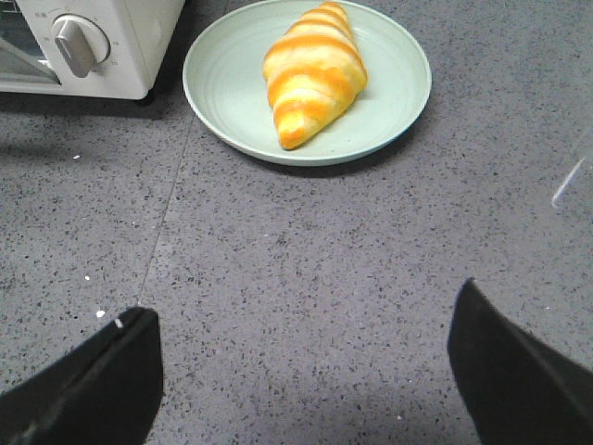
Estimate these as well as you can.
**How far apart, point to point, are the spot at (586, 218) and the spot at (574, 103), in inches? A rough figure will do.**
The distance is about 5 inches.

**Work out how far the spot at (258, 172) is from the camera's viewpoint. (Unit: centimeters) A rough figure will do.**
34 centimeters or so.

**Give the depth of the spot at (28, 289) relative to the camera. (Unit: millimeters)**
Looks like 288 millimeters.

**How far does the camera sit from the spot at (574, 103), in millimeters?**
Estimated at 385 millimeters.

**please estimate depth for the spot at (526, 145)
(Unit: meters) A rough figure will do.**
Around 0.36 meters.

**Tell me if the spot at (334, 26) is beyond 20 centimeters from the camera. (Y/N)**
Y

